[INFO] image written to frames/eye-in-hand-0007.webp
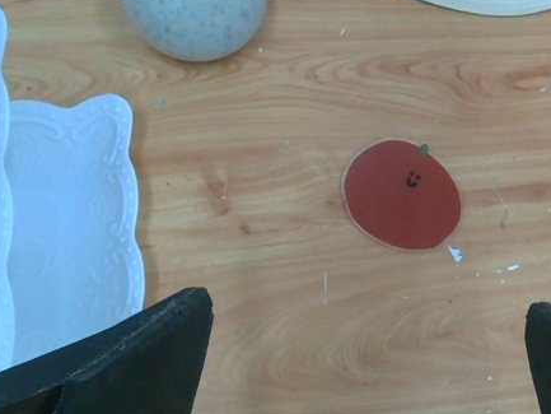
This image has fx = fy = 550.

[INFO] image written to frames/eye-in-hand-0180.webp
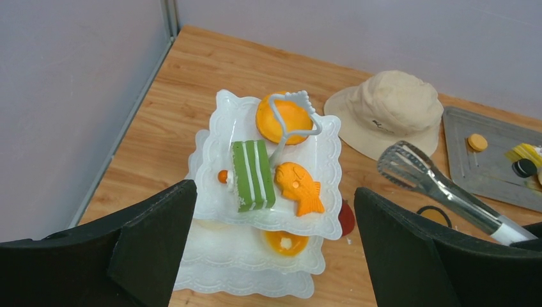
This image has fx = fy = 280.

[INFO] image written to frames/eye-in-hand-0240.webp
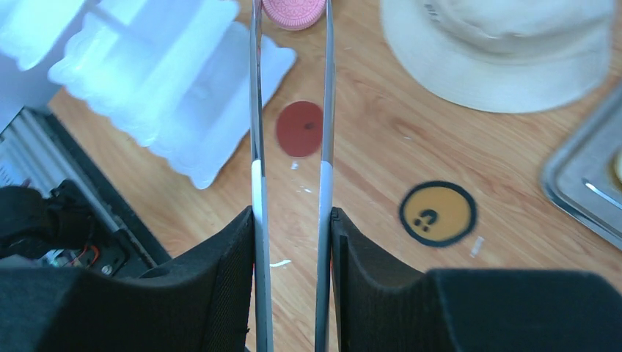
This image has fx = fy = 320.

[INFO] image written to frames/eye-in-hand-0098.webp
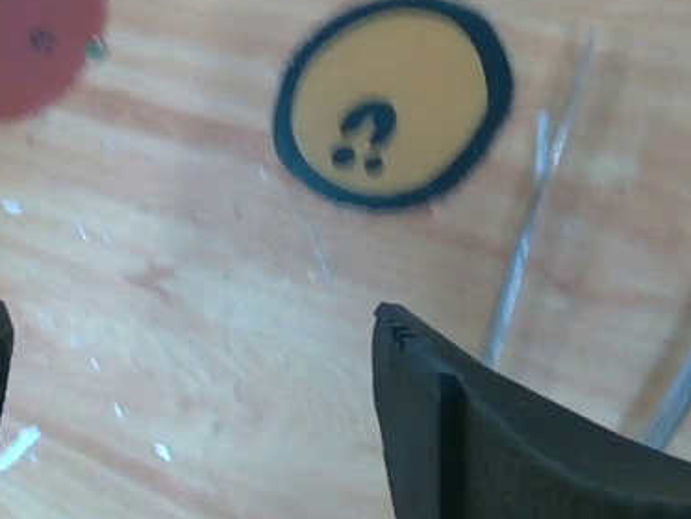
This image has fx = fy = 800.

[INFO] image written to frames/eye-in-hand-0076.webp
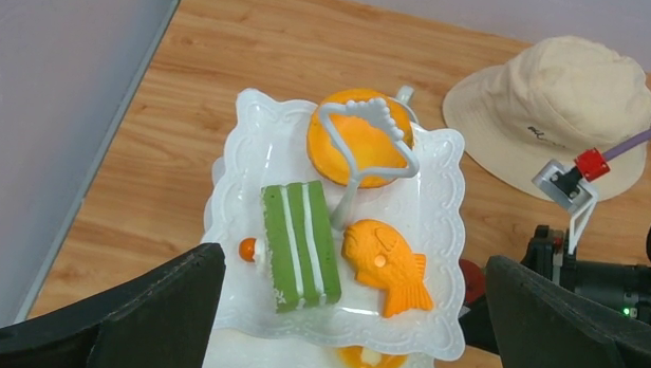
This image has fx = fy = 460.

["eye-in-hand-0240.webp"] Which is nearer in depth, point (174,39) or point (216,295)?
Point (216,295)

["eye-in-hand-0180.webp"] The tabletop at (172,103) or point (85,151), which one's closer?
Point (85,151)

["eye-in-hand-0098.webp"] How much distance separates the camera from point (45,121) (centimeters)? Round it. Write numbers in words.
Thirty-three centimetres

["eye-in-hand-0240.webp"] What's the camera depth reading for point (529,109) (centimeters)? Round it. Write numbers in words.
Thirty-eight centimetres

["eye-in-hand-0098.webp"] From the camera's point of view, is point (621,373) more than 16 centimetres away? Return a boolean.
True

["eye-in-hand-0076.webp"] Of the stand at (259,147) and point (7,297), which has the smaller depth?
The stand at (259,147)

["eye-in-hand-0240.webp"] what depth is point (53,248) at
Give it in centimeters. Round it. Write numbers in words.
Forty-four centimetres

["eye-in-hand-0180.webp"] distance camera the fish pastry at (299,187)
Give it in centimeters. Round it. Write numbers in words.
Twenty-seven centimetres

